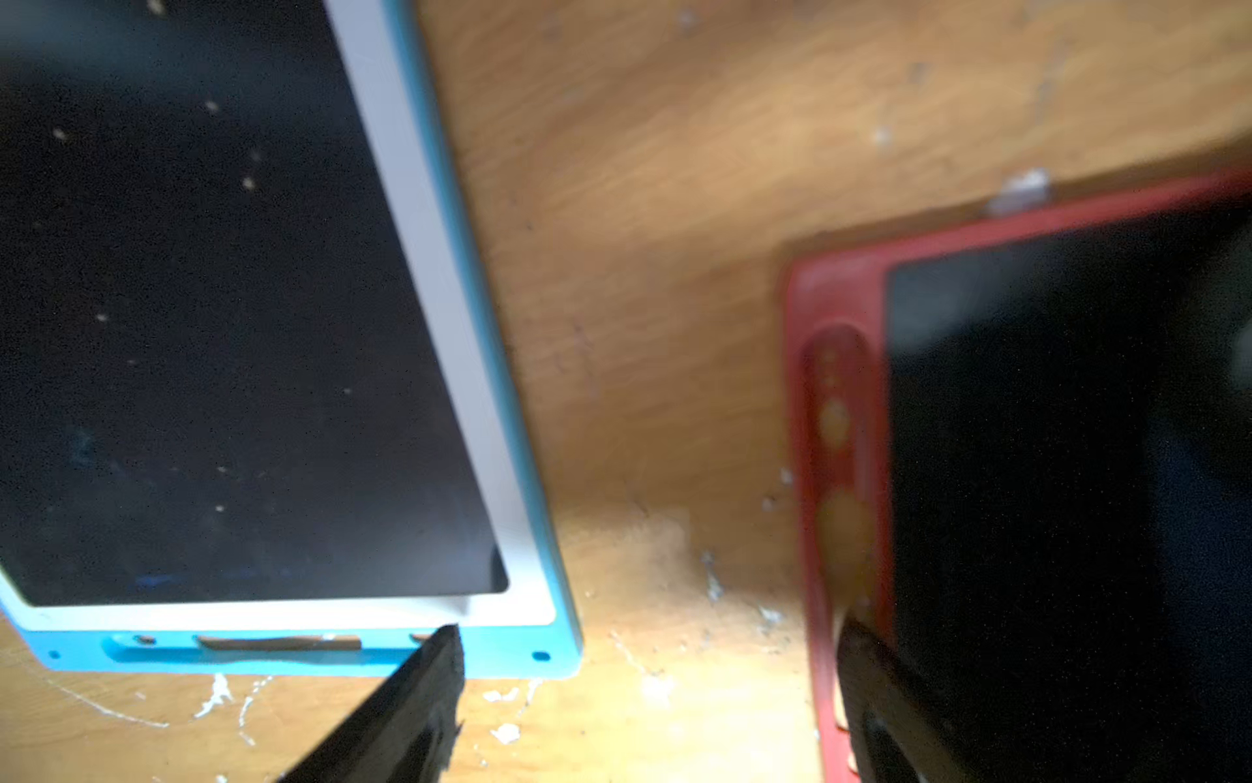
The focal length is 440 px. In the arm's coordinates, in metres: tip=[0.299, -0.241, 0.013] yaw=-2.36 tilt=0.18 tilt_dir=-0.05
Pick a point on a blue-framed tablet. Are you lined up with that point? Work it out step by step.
Blue-framed tablet: pixel (237, 338)
Where the gripper would land: (640, 629)
Gap right in the picture ≈ -0.079 m
Gap up in the picture ≈ 0.061 m
Picture right, in the arm's axes = (cos(yaw), sin(yaw)) = (cos(-2.36), sin(-2.36)) = (-0.710, -0.704)
Picture up, in the arm's axes = (-sin(yaw), cos(yaw)) = (0.704, -0.710)
Move = gap right × picture right + gap up × picture up = -0.079 × (-0.710, -0.704) + 0.061 × (0.704, -0.710) = (0.099, 0.012) m
Target = tip + move = (0.299, -0.241) + (0.099, 0.012) = (0.398, -0.229) m
Distance to move = √(0.099² + 0.012²) = 0.100 m
Lined up (within 0.02 m)? 0.100 ≥ 0.02, so no
